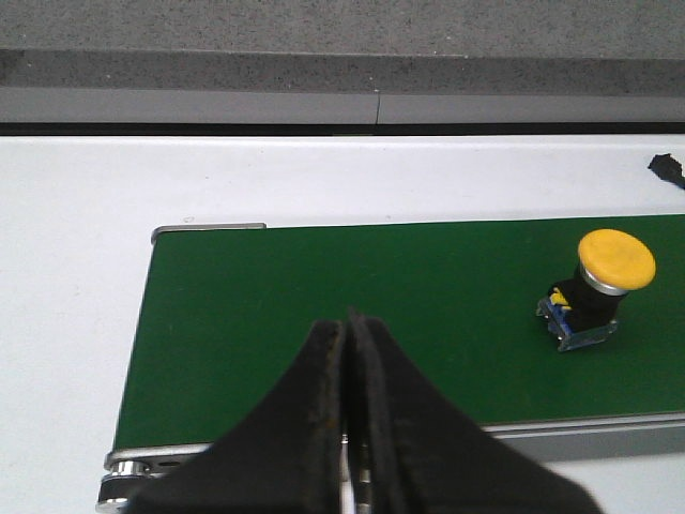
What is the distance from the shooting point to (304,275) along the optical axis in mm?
351

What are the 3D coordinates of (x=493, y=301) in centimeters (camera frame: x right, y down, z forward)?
(9.8, 4.4, 34.3)

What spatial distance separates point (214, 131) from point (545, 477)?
1.738 feet

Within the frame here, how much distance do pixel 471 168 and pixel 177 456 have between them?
378 mm

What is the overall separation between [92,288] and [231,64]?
8.96 inches

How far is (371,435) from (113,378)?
1.118 feet

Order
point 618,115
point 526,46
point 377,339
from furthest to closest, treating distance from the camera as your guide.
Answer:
point 618,115, point 526,46, point 377,339

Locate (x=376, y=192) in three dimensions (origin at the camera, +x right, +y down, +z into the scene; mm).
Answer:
(31, -39, 501)

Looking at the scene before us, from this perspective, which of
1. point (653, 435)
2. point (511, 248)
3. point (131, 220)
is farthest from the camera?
point (131, 220)

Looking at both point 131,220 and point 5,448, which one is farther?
point 131,220

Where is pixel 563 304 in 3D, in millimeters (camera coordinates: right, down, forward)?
(129, 42, 309)

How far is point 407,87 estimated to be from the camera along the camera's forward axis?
51.0 cm

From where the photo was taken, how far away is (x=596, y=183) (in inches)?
20.50

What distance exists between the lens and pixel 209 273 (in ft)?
1.145

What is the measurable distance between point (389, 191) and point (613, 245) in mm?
247

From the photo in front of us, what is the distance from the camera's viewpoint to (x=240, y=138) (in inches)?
21.31

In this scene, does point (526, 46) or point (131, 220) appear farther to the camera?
point (526, 46)

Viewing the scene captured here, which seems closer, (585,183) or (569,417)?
(569,417)

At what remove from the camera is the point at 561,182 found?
52.0cm

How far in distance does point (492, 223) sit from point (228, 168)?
0.855 feet

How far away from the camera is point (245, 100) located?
519mm

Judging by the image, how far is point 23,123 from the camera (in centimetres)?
53.2

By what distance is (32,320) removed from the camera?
0.393 meters
